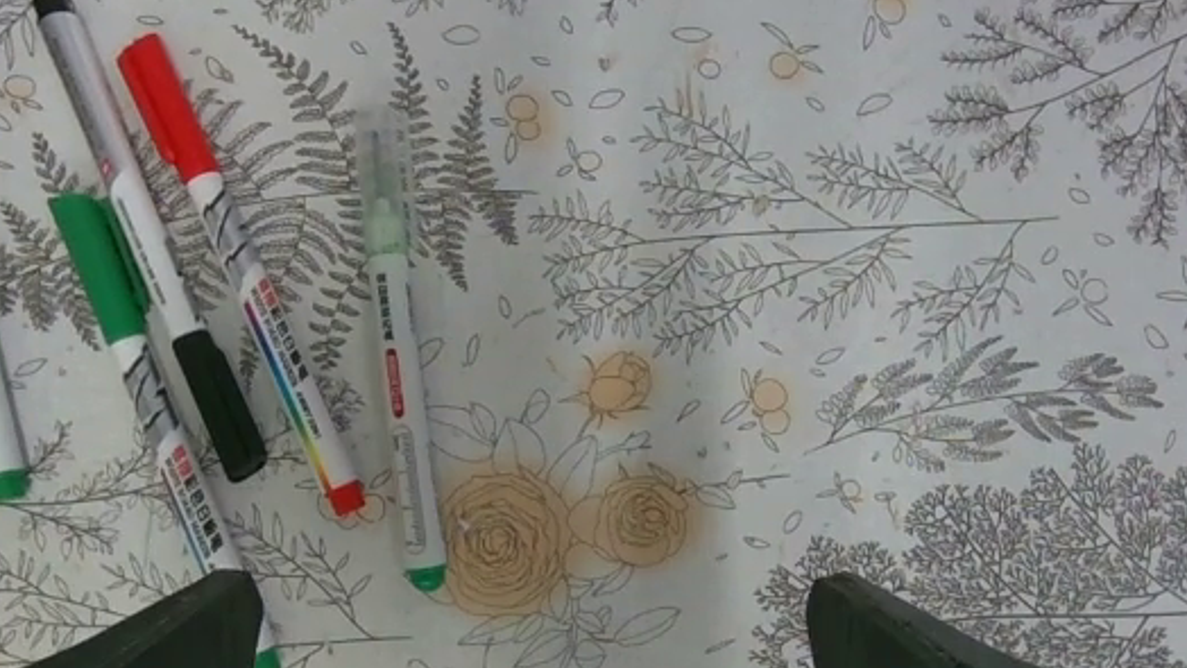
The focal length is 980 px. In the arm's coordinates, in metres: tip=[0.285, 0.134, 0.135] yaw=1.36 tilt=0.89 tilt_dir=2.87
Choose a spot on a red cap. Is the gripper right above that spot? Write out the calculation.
Red cap: at (150, 75)
Spot straight below the gripper: (506, 549)
Error right in the picture ≈ -0.096 m
Error up in the picture ≈ 0.129 m
Picture right, in the arm's axes = (cos(yaw), sin(yaw)) = (cos(1.36), sin(1.36)) = (0.209, 0.978)
Picture up, in the arm's axes = (-sin(yaw), cos(yaw)) = (-0.978, 0.209)
Move = error right × picture right + error up × picture up = -0.096 × (0.209, 0.978) + 0.129 × (-0.978, 0.209) = (-0.146, -0.067) m
New position = tip + move = (0.285, 0.134) + (-0.146, -0.067) = (0.139, 0.067) m
Length of the move = √((-0.146)² + (-0.067)²) = 0.161 m
Lined up (within 0.02 m)? 0.161 ≥ 0.02, so no
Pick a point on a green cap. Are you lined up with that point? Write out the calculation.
Green cap: at (84, 218)
Spot straight below the gripper: (506, 549)
Error right in the picture ≈ -0.113 m
Error up in the picture ≈ 0.090 m
Picture right, in the arm's axes = (cos(yaw), sin(yaw)) = (cos(1.36), sin(1.36)) = (0.209, 0.978)
Picture up, in the arm's axes = (-sin(yaw), cos(yaw)) = (-0.978, 0.209)
Move = error right × picture right + error up × picture up = -0.113 × (0.209, 0.978) + 0.090 × (-0.978, 0.209) = (-0.112, -0.092) m
New position = tip + move = (0.285, 0.134) + (-0.112, -0.092) = (0.173, 0.042) m
Length of the move = √((-0.112)² + (-0.092)²) = 0.145 m
Lined up (within 0.02 m)? 0.145 ≥ 0.02, so no
